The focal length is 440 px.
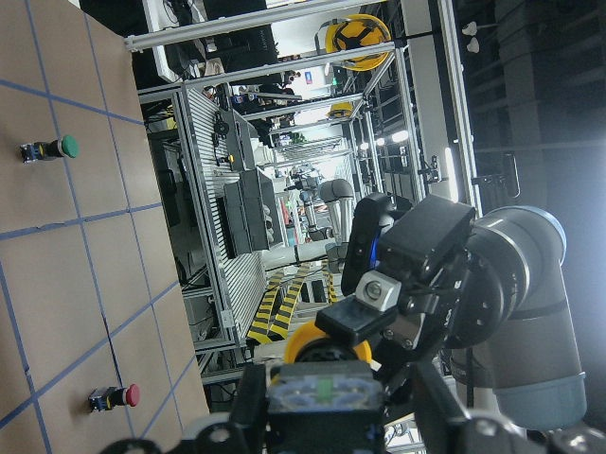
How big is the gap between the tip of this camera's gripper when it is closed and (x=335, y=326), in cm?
3.0

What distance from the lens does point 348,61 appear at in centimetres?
216.4

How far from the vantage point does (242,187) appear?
7.039 feet

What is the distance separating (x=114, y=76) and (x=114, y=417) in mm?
826

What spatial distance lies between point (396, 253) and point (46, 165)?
76.3cm

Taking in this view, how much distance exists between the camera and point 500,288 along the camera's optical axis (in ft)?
0.89

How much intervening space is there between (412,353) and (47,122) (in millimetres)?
813

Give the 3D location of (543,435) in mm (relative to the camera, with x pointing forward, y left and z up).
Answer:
(375, -204, -178)

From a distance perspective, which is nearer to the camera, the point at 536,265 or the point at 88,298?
the point at 536,265

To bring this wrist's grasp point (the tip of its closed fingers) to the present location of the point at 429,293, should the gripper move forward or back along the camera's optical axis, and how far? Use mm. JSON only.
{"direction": "forward", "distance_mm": 65}

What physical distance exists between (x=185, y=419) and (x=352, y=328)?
1.18 m

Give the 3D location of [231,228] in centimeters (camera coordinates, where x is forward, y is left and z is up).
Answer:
(211.5, 35.7, 0.2)

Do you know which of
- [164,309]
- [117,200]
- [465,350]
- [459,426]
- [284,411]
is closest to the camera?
[459,426]

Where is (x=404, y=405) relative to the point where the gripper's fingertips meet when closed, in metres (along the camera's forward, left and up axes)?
(0.093, -0.045, -0.044)

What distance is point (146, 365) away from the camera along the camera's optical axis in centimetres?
102.7

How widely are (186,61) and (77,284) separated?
158.7cm

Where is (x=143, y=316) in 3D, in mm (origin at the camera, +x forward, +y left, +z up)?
(1056, 390, -211)

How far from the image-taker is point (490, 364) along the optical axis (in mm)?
400

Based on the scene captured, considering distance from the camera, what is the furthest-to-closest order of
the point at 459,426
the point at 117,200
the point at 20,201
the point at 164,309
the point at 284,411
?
1. the point at 164,309
2. the point at 117,200
3. the point at 20,201
4. the point at 284,411
5. the point at 459,426

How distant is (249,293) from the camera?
8.002ft

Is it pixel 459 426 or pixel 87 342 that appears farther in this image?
pixel 87 342

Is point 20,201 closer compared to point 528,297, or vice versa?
point 528,297

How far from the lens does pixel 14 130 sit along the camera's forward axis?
2.307 ft

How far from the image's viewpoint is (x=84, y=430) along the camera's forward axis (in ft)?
2.46

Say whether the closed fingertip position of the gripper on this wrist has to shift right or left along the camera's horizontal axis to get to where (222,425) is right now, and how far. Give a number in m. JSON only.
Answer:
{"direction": "left", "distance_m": 0.034}

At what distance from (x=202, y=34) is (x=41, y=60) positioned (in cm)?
52.7

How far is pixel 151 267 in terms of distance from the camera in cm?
116.2
